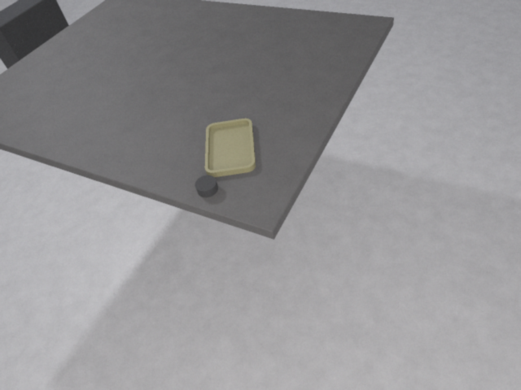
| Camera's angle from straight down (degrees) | 42 |
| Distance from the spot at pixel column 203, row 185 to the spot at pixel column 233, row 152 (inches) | 5.3 |
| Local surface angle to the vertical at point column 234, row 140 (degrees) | 90 |
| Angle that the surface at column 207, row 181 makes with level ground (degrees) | 0 |
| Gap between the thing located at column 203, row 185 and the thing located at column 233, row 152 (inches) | 0.6 |
